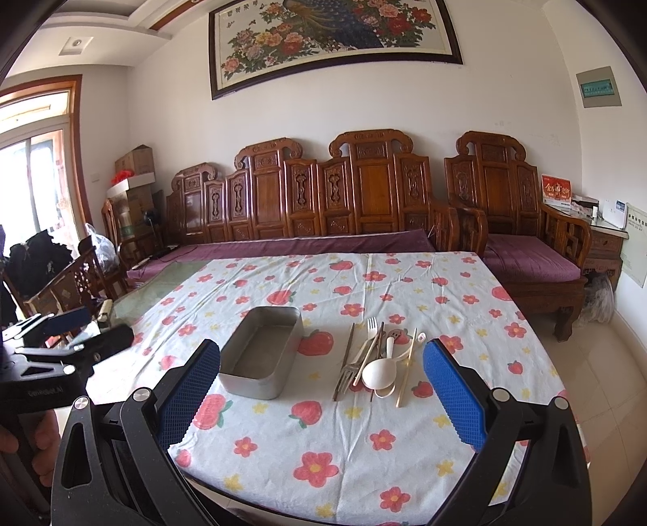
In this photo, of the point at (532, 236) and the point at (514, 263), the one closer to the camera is the point at (514, 263).
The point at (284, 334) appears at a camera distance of 0.527 m.
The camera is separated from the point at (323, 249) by 1.322 m.
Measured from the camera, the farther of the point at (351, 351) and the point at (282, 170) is the point at (282, 170).
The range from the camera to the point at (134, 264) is 1.529 m.
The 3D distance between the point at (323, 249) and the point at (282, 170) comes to 0.657 m.
